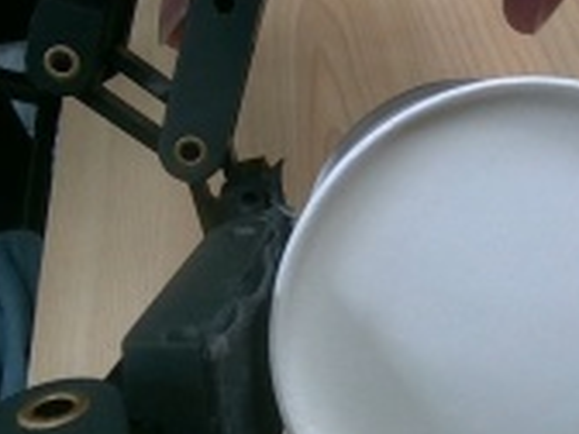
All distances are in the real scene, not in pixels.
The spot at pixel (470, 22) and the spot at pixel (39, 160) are 23.3 cm apart.
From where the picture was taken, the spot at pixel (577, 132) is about 7.6 cm away.
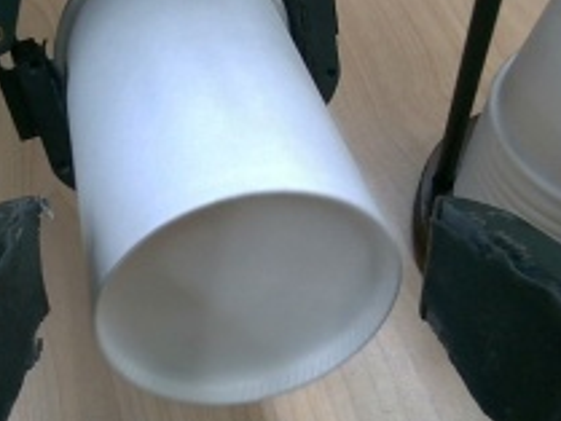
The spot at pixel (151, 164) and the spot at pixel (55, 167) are 6.3 cm apart.
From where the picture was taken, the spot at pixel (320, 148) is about 10.5 cm away.
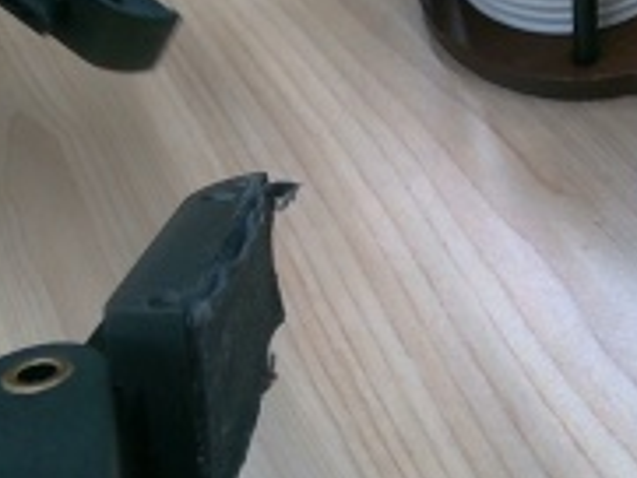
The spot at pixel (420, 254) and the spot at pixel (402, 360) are 2.9 cm apart.
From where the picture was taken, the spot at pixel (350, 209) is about 22.0 cm away.
